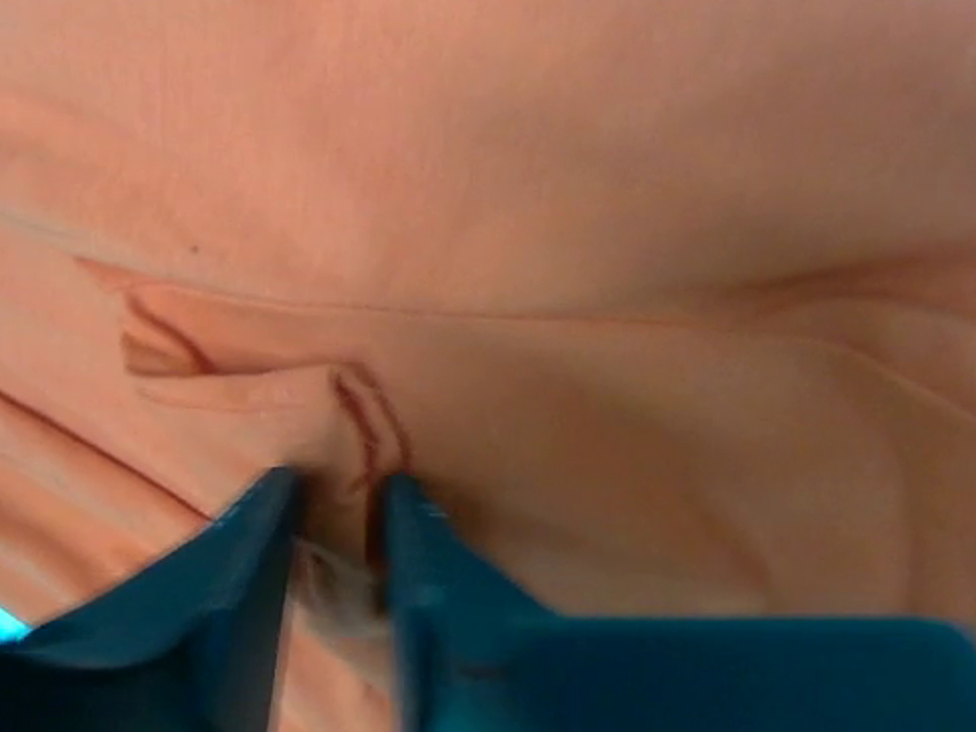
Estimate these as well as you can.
Input: fingertips to the orange cloth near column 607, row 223, forward component along the gripper's axis only? Report lengths in cm. Answer in a sentence.
Output: The fingertips would draw even with the orange cloth after a forward move of 2 cm.
Input: Where does the orange cloth sit laterally compared with the fingertips? Report lengths in cm. Answer in a sentence.
Output: To be in line with the orange cloth, the fingertips should slide 4 cm to the right.
